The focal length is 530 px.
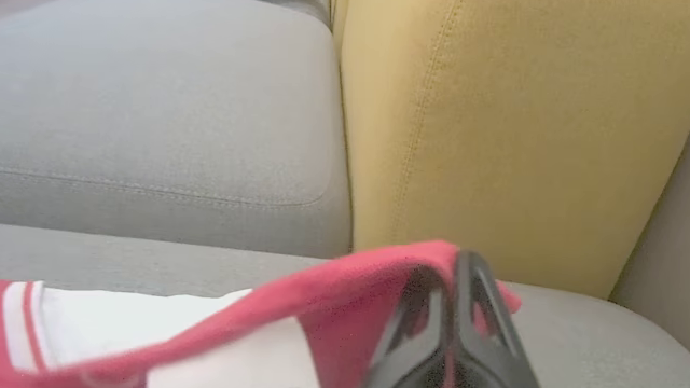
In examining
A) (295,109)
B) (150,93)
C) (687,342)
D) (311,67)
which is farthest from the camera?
(311,67)

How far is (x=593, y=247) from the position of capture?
0.544m

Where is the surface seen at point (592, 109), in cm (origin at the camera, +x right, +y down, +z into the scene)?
(22.9, -8.0, 46.9)

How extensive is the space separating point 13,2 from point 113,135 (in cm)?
222.0

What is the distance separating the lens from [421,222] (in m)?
0.531

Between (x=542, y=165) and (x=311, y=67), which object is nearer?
(x=542, y=165)

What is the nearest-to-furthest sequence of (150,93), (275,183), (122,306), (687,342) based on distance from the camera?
(122,306), (687,342), (275,183), (150,93)

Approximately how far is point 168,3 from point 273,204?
2.568ft

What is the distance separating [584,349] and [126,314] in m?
0.314

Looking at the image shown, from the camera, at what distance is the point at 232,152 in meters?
0.627

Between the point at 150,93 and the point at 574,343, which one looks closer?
the point at 574,343

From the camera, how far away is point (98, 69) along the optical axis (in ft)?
2.445

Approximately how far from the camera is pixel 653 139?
486mm

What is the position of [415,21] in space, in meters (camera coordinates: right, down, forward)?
(0.066, -0.160, 0.497)

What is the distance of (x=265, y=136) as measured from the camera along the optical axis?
688 millimetres

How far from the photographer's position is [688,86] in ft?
1.526

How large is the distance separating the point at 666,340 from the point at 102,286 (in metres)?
0.447

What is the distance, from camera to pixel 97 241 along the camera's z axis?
1.371 feet

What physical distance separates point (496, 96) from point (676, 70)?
0.577 feet

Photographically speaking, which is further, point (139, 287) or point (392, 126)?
point (392, 126)

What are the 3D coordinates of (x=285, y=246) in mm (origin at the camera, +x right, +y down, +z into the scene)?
(-63, 57, 593)

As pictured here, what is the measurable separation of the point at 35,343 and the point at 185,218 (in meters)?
0.293

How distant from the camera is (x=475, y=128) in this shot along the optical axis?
481 millimetres
